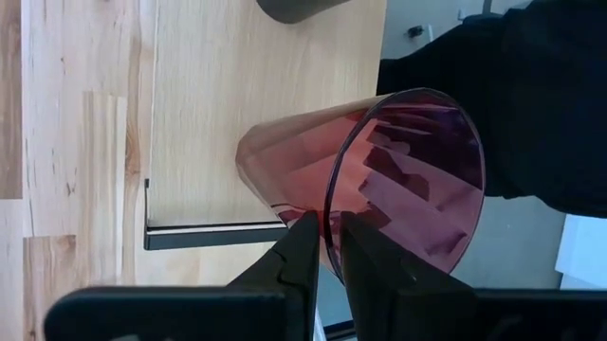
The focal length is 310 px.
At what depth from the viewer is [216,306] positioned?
34 millimetres

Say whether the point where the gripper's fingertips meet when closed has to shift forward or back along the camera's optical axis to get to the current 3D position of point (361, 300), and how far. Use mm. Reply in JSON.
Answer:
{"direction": "back", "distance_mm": 31}

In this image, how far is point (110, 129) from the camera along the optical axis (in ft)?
1.093

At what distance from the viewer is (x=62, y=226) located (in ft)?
1.077

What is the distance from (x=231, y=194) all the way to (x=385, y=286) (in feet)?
0.694

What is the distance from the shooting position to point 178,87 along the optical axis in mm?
220

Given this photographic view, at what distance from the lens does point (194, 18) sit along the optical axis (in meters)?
0.217

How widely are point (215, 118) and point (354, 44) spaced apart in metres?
0.149

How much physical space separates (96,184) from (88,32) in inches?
6.23

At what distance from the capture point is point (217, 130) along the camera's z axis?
0.243m

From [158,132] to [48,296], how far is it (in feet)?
0.882

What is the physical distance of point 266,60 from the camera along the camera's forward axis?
0.826 feet

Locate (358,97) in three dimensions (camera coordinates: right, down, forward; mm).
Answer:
(52, -75, 302)

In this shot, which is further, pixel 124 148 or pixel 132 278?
pixel 132 278

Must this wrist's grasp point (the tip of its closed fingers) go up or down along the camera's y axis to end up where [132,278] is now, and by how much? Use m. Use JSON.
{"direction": "down", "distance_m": 0.109}

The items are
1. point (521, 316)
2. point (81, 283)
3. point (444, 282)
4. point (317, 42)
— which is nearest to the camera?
point (521, 316)

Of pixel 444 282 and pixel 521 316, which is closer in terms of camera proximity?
pixel 521 316

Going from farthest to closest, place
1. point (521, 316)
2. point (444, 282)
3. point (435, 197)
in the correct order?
point (435, 197) → point (444, 282) → point (521, 316)

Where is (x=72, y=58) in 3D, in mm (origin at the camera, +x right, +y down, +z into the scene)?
(-236, -116, 307)

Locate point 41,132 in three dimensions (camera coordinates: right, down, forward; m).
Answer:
(-0.266, -0.041, 0.306)

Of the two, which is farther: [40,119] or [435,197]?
[40,119]

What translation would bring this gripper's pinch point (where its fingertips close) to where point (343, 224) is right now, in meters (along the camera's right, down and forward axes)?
(0.002, -0.003, -0.015)

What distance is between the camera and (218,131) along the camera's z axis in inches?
9.61

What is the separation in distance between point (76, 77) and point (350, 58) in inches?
10.95

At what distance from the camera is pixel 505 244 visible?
193.7 cm

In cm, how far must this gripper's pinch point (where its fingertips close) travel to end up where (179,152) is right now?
16.2

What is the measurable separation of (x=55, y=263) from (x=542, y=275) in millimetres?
2901
